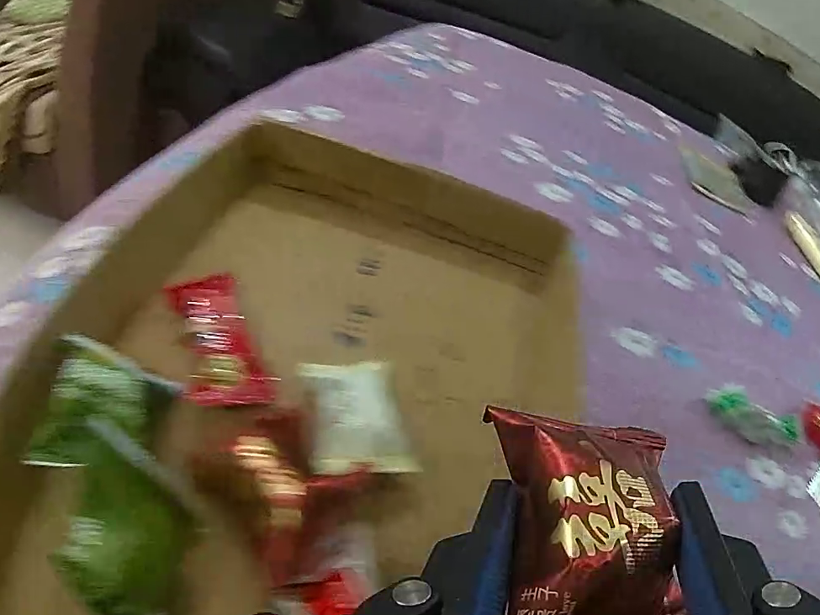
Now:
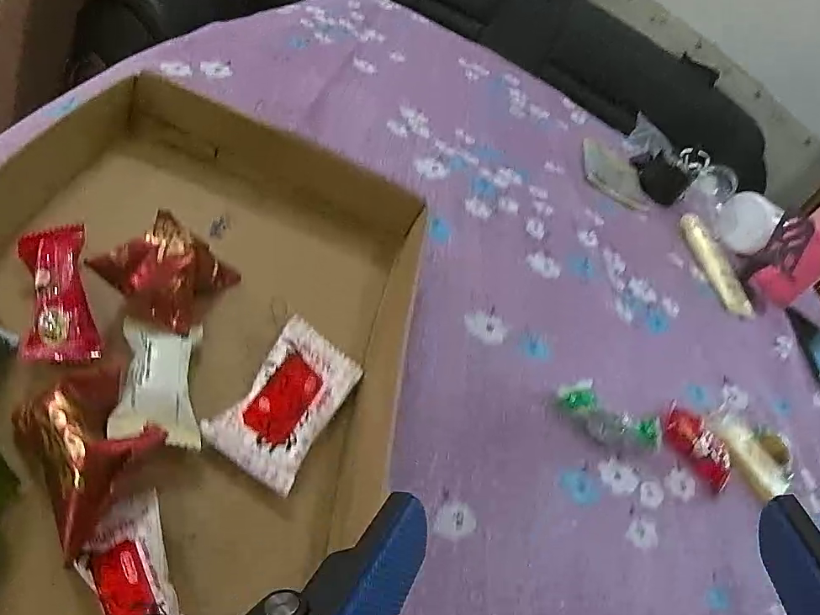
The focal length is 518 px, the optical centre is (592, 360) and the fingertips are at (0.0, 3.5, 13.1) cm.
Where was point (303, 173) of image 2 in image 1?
[438, 207]
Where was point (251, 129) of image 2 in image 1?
[385, 168]
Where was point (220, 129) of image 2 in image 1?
[352, 170]
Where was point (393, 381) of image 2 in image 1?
[577, 399]
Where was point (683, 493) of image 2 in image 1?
out of view
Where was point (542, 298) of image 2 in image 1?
[680, 309]
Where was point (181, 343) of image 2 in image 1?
[371, 380]
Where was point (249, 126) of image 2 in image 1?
[383, 166]
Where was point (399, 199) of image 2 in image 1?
[541, 227]
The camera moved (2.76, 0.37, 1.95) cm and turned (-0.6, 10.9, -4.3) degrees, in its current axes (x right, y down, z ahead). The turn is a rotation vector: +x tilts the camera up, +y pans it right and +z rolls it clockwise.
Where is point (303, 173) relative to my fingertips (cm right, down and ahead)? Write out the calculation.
Same point in image 1: (438, 207)
Lens distortion: too large to triangulate
Depth ≈ 23.4 cm
Right of the camera ≈ -15.6 cm
Down from the camera ≈ -10.1 cm
From the fingertips = (right, down, depth) - fingertips = (-15.6, -10.1, 23.4) - (0.0, 3.5, 13.1) = (-15.6, -13.6, 10.3) cm
Between the fingers? no
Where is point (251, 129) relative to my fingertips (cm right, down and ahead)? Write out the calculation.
Same point in image 1: (385, 168)
Lens distortion: too large to triangulate
Depth ≈ 21.0 cm
Right of the camera ≈ -18.1 cm
Down from the camera ≈ -12.3 cm
From the fingertips = (right, down, depth) - fingertips = (-18.1, -12.3, 21.0) - (0.0, 3.5, 13.1) = (-18.1, -15.8, 7.9) cm
Between the fingers? no
